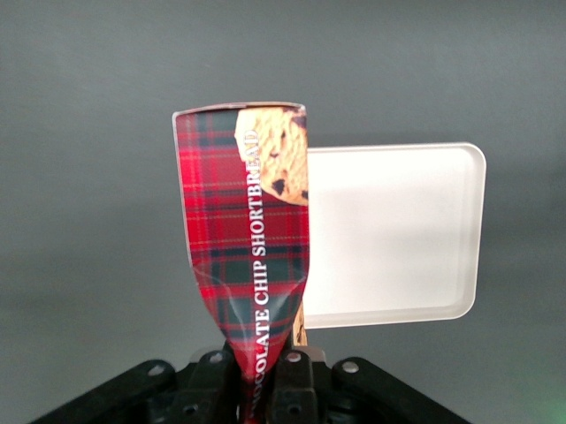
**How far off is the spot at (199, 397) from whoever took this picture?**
8.9 centimetres

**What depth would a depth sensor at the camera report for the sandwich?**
Sandwich not found

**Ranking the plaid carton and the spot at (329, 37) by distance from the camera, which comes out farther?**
The spot at (329, 37)

